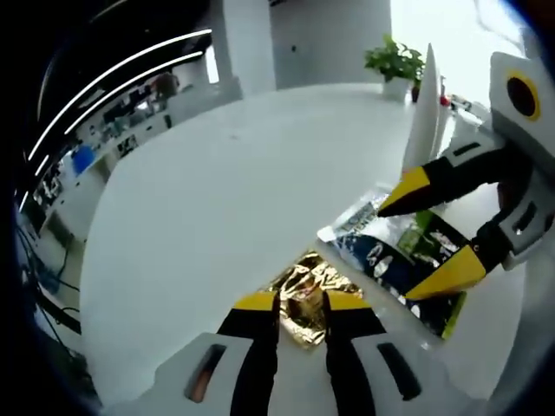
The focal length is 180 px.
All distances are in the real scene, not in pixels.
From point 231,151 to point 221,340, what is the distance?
0.337m

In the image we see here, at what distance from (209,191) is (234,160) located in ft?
0.282

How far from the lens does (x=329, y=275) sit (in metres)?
0.145

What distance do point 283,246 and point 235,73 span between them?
2.555 m

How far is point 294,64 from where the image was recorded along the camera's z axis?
199.3cm

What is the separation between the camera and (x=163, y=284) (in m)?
0.144

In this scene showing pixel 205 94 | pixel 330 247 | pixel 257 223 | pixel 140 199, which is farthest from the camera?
pixel 205 94

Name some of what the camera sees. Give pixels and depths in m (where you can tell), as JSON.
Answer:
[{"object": "white table", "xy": [225, 182], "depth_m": 0.255}, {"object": "potted plant", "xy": [390, 59]}, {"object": "crumpled gold foil packet", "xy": [314, 278], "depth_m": 0.144}]

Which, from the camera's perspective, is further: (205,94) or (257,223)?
(205,94)

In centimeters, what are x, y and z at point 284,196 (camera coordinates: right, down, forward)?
(-1.2, -2.1, 22.0)

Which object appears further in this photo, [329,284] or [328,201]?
[328,201]

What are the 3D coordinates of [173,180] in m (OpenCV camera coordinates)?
(-0.224, -0.061, 0.283)

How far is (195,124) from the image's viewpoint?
0.578 meters

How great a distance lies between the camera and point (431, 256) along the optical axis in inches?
5.39

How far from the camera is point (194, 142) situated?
414 mm

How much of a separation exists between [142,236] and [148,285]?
0.292 feet

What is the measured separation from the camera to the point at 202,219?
204 mm

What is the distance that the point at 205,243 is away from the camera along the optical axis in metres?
0.179
